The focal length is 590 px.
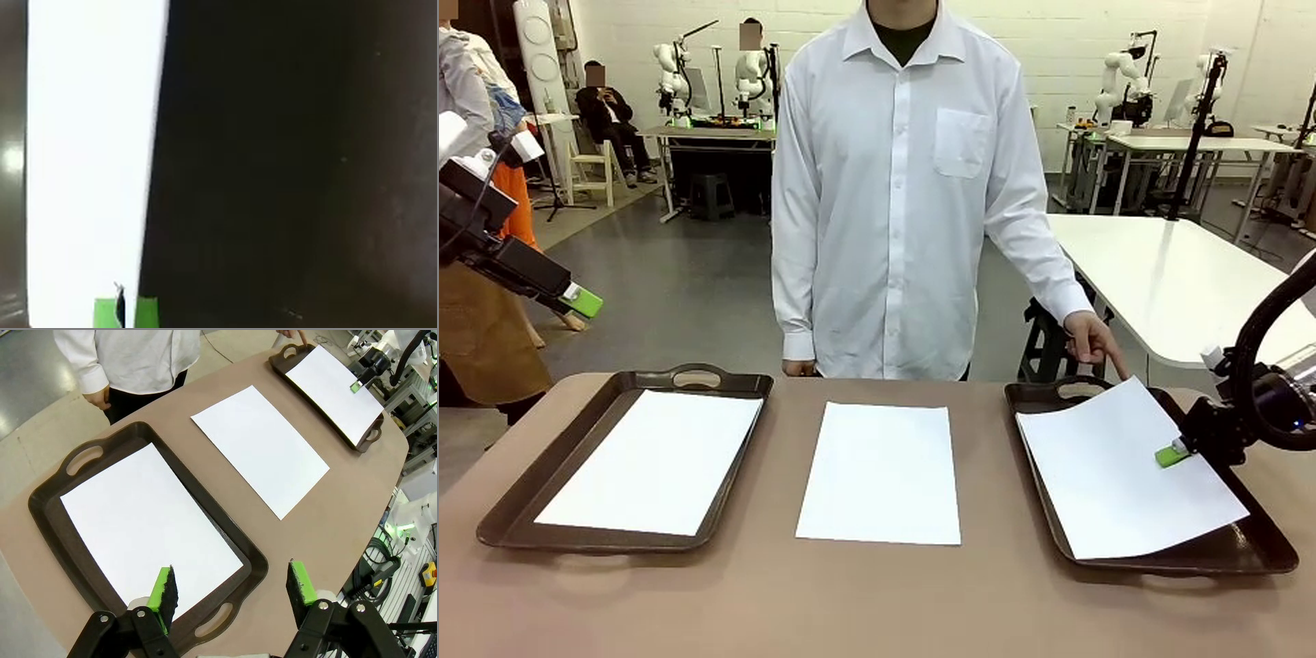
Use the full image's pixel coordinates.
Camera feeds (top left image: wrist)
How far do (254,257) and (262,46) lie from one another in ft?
0.221

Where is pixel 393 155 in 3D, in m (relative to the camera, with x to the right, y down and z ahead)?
(0.046, -0.002, 0.150)

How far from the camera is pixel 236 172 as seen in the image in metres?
0.190

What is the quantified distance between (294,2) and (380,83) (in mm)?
35

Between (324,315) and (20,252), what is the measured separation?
0.654ft

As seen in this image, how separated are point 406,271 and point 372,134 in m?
0.038

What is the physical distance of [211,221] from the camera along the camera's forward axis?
20.2 cm

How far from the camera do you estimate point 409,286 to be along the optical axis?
0.152 m

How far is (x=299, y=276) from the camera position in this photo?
0.585 ft

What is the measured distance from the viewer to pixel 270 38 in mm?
172

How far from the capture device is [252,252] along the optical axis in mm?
191

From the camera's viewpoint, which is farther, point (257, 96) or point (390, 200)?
point (257, 96)

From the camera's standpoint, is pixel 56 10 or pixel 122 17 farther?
pixel 56 10

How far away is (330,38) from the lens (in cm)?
15.7

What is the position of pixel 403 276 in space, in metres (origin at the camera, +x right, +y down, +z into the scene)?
(0.051, 0.030, 0.153)

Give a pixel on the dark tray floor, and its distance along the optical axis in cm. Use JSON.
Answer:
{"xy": [380, 75], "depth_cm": 14.9}

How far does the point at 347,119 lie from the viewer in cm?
15.8

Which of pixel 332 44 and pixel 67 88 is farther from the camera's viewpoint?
pixel 67 88
